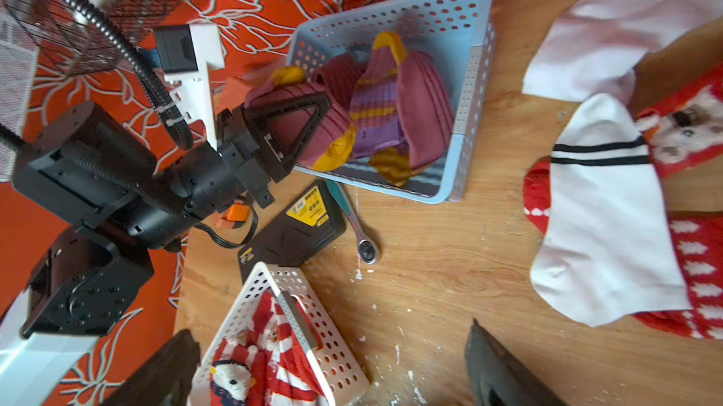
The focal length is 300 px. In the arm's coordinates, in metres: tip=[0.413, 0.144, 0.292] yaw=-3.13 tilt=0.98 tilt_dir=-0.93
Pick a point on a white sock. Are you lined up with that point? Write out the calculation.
White sock: at (606, 273)
Where the gripper would land if lowered straight down: (514, 292)
Gap right in the picture ~ 0.073 m
Gap up in the picture ~ 0.019 m
Picture right, in the arm's axes = (cos(yaw), sin(yaw)) = (cos(-3.13), sin(-3.13)) = (-1.000, -0.012)
Picture up, in the arm's axes = (-sin(yaw), cos(yaw)) = (0.012, -1.000)
Move = gap right * picture right + gap up * picture up = 0.073 * (-1.000, -0.012) + 0.019 * (0.012, -1.000) = (-0.073, -0.020) m
New position = tip + move = (0.413, 0.144) + (-0.073, -0.020) = (0.340, 0.124) m
Distance to move = sqrt((-0.073)**2 + (-0.020)**2) = 0.076 m
Lined up (within 0.02 m)? 0.076 >= 0.02, so no
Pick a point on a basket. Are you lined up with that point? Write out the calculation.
Basket: at (439, 19)
Where the gripper would land if lowered straight down: (514, 292)
Gap right in the picture ~ -0.029 m
Gap up in the picture ~ 0.287 m
Picture right, in the arm's axes = (cos(yaw), sin(yaw)) = (cos(-3.13), sin(-3.13)) = (-1.000, -0.012)
Picture up, in the arm's axes = (-sin(yaw), cos(yaw)) = (0.012, -1.000)
Move = gap right * picture right + gap up * picture up = -0.029 * (-1.000, -0.012) + 0.287 * (0.012, -1.000) = (0.032, -0.287) m
New position = tip + move = (0.413, 0.144) + (0.032, -0.287) = (0.445, -0.143) m
Distance to move = sqrt(0.032**2 + (-0.287)**2) = 0.289 m
Lined up (within 0.02 m)? 0.289 >= 0.02, so no
